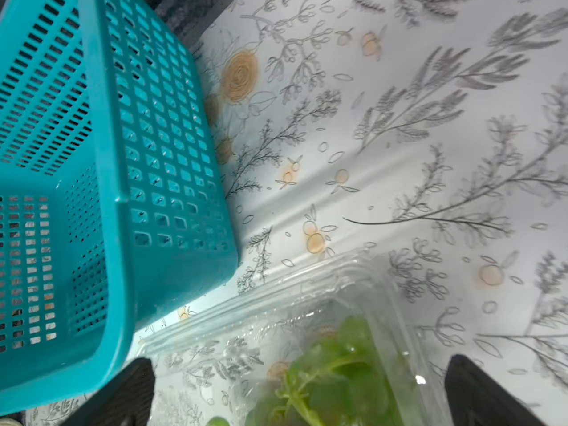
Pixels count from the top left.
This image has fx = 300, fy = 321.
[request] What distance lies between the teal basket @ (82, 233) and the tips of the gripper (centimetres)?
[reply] ~36.2 centimeters.
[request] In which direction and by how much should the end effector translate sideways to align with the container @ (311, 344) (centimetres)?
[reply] Right: 0.9 centimeters.
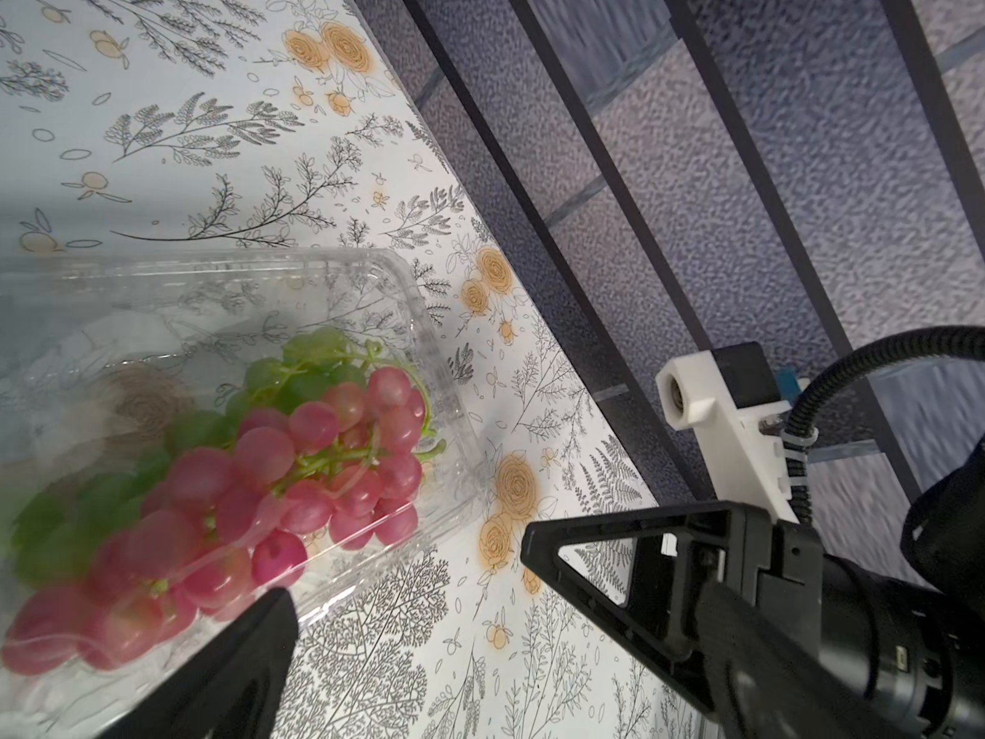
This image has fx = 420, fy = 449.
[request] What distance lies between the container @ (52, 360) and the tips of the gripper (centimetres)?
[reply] ~19.0 centimeters.
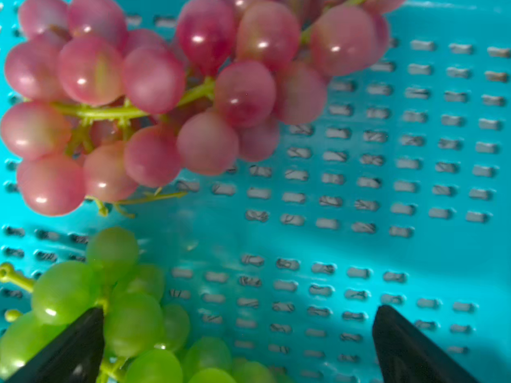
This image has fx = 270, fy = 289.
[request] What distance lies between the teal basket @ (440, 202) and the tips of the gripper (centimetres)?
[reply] ~9.5 centimeters.
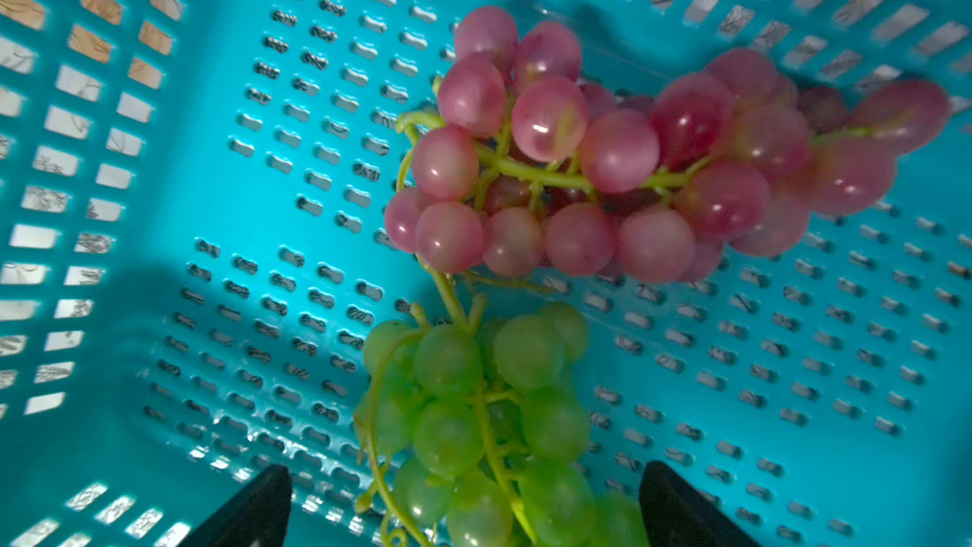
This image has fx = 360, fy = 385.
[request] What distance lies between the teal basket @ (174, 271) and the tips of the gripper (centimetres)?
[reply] ~12.7 centimeters.
